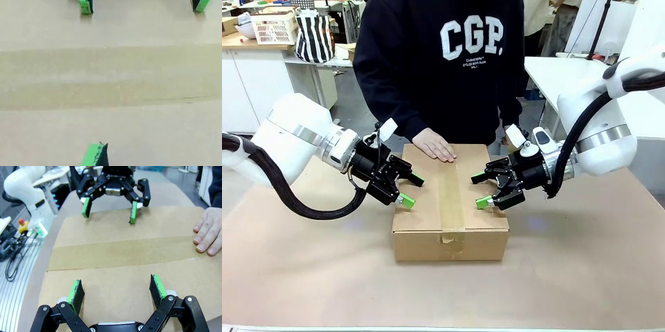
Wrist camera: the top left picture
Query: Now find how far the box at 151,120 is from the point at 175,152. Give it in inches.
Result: roughly 1.0 in
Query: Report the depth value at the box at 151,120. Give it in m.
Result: roughly 0.177 m
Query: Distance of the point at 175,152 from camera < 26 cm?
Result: yes
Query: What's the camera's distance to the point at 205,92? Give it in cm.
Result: roughly 18.8 cm
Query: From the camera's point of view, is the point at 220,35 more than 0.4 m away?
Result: no
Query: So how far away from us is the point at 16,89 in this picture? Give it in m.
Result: roughly 0.196 m
